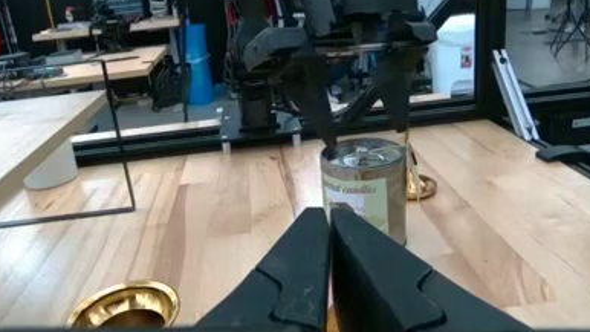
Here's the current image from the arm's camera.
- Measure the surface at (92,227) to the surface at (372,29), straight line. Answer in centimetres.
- about 37.4 cm
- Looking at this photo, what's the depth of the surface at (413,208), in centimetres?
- about 53.1 cm
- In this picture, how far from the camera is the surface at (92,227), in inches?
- about 21.9 in
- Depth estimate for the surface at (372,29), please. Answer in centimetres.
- about 42.8 cm
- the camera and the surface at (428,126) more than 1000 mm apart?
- no
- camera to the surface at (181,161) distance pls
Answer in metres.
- about 0.731 m
